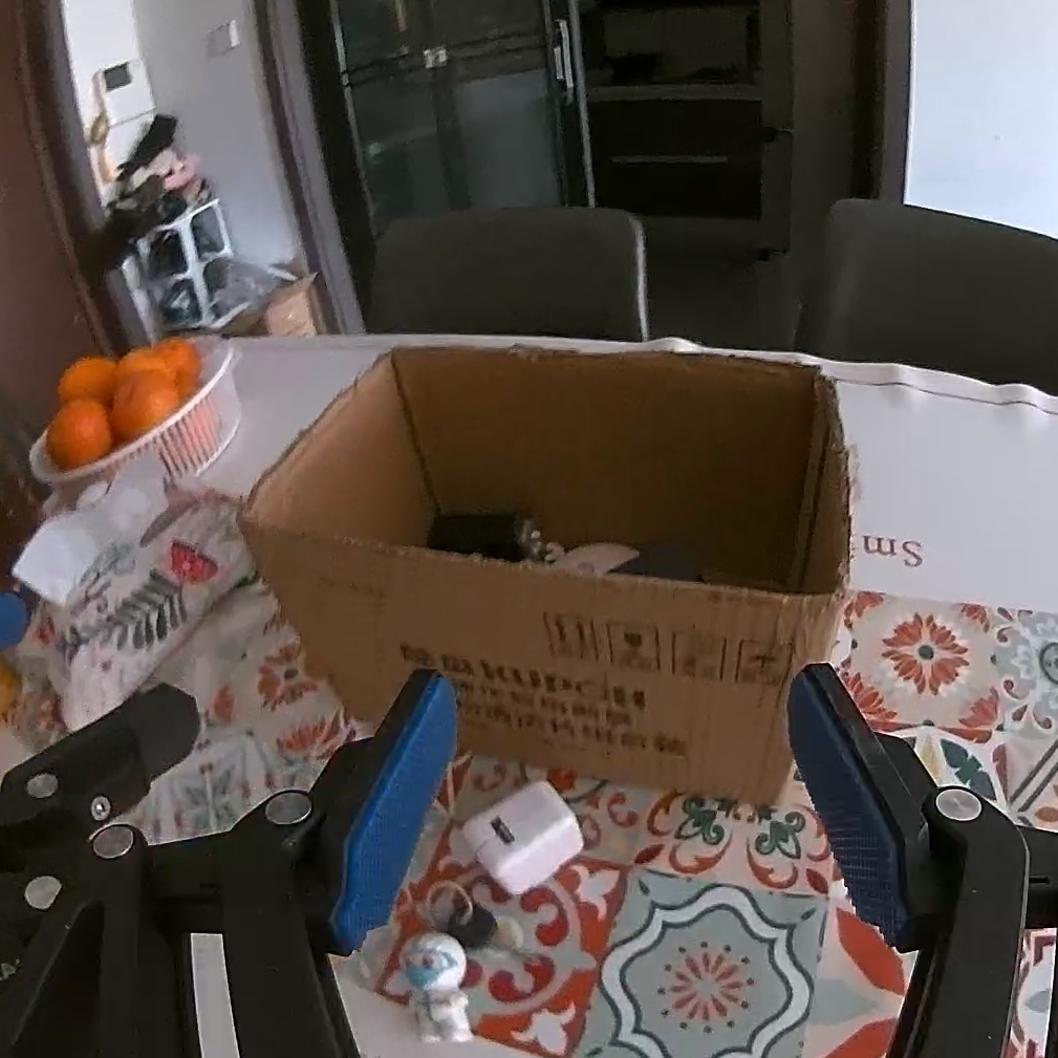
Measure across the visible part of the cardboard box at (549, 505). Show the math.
Physical span ≈ 20.1 cm
Edge pixels: (513, 758), (572, 353)
Apparent span = √((572 - 513)² + (758 - 353)²) = 409 px
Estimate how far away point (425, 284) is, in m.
0.731
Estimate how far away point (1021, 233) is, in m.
0.620
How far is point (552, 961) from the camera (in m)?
0.231
